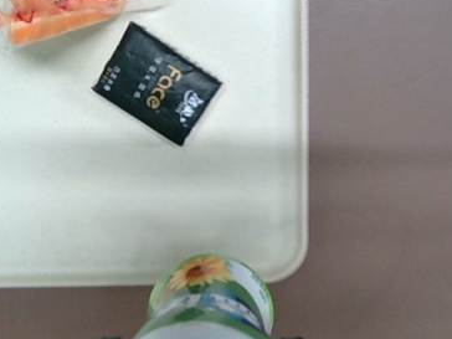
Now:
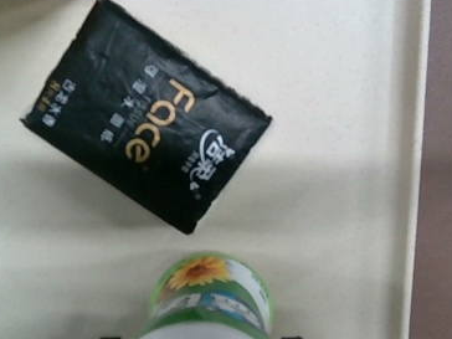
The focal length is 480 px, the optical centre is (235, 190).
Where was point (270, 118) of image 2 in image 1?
[221, 83]
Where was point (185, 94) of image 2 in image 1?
[176, 72]
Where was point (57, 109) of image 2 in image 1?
[111, 82]
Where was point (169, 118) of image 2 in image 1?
[168, 85]
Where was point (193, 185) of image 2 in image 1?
[181, 119]
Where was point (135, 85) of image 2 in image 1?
[150, 68]
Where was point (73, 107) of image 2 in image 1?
[120, 80]
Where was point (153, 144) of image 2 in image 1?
[161, 98]
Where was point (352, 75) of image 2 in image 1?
[269, 56]
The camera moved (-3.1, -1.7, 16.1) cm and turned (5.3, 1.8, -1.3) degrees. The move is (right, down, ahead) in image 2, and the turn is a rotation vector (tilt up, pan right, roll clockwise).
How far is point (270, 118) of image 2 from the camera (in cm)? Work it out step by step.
Same point in image 1: (221, 83)
Lens distortion: small
With the camera's turn undone = (221, 83) rotated by (-5.3, -1.8, 1.3) degrees = (208, 128)
Disparity in x = 208 - 270 = -62 px
Pixels from centre = 208 - 235 = -27 px
Depth = (focal length × move right - pixels from centre × move ahead) / disparity = (480 × (-3.1) - (-27) × 16.1) / (-62) = (-1488 - (-434.7)) / (-62) = -1053.3 / (-62) = 17.0 cm
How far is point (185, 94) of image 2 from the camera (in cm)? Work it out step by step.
Same point in image 1: (176, 72)
Lens distortion: small
With the camera's turn undone = (176, 72) rotated by (-5.3, -1.8, 1.3) degrees = (164, 116)
Disparity in y = 116 - 94 = 22 px
Pixels from centre = 116 - 190 = -74 px
Depth = (focal length × move down - pixels from centre × move ahead) / disparity = (480 × (-1.7) - (-74) × 16.1) / 22 = (-816 - (-1191.4)) / 22 = 375.4 / 22 = 17.1 cm
